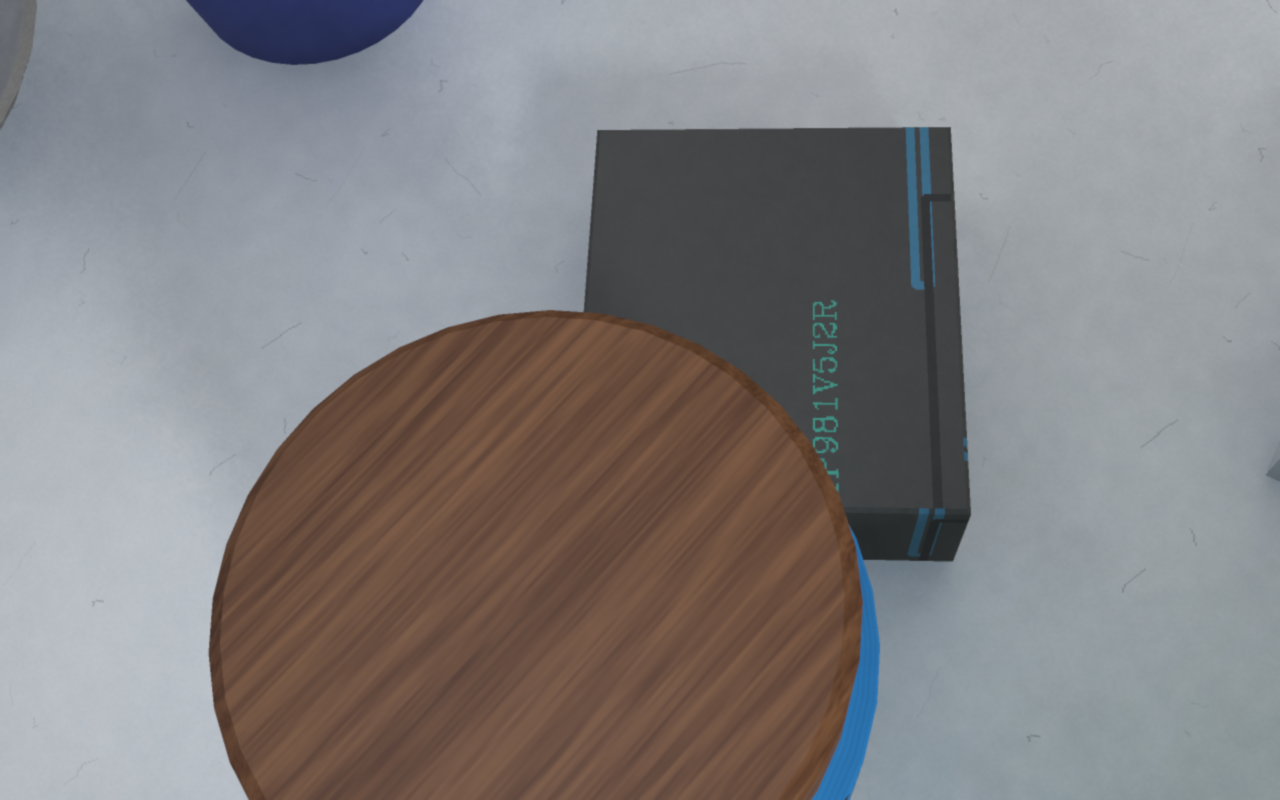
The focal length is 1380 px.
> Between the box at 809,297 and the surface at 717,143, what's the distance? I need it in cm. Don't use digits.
four centimetres
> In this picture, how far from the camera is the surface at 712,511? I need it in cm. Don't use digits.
fifteen centimetres
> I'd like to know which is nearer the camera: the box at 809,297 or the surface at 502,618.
the surface at 502,618
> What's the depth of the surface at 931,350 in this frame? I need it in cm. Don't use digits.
twenty-six centimetres
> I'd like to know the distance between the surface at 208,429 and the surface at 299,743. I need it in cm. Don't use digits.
seventeen centimetres
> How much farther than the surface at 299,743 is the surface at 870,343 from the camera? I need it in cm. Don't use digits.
twelve centimetres
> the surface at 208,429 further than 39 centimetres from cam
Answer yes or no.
no
